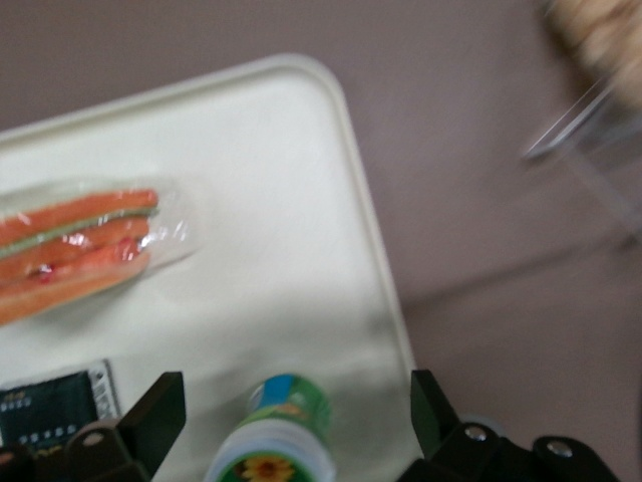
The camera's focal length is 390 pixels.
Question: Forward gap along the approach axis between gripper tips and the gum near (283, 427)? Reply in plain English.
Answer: Around 0.7 cm to go.

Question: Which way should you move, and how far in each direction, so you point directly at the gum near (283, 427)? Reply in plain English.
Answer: Translate 0.8 cm left and 2.7 cm down.

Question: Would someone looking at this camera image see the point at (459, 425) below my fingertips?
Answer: Yes.

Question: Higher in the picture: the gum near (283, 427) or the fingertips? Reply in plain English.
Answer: The fingertips are higher in the picture.

